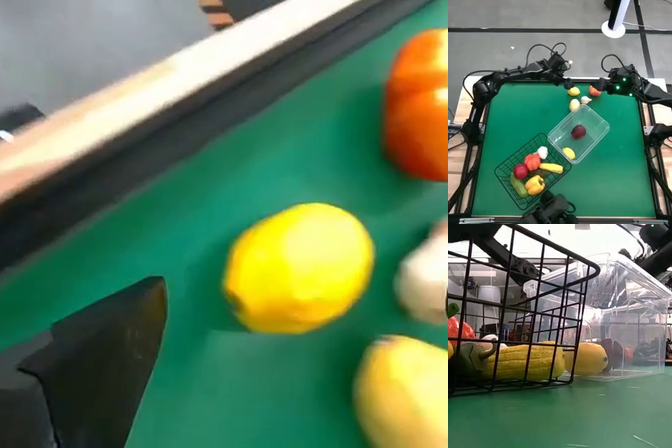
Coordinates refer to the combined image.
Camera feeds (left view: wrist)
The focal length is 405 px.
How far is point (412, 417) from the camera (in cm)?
15.4
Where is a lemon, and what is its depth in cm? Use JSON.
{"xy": [297, 268], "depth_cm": 14.4}
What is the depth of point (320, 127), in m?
0.214
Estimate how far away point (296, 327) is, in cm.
15.3
